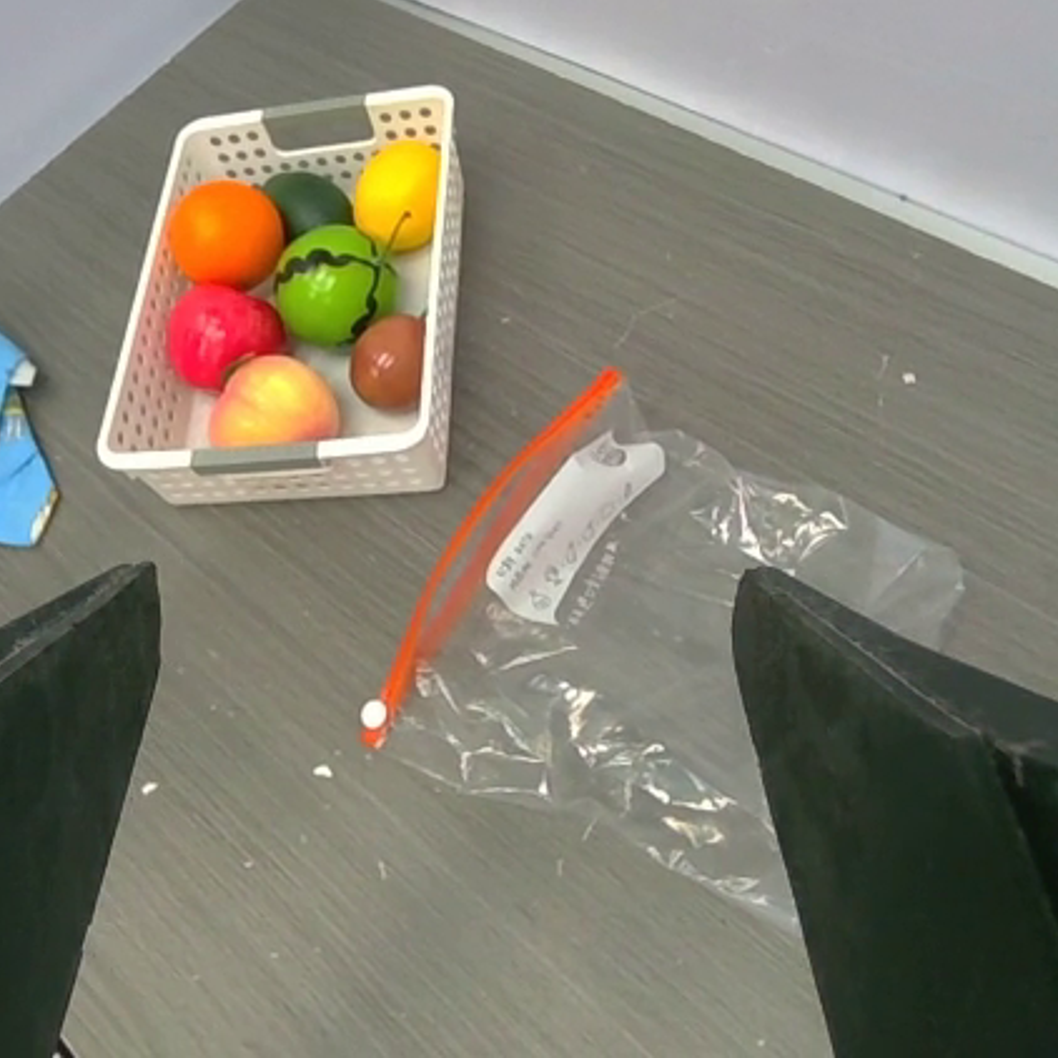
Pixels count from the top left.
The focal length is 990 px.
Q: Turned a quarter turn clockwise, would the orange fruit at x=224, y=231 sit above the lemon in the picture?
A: yes
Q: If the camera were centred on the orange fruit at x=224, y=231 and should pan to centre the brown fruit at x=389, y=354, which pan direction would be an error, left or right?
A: left
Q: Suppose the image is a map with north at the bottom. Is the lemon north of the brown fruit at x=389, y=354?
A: no
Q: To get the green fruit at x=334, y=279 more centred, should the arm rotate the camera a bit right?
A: no
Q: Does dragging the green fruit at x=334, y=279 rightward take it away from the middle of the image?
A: no
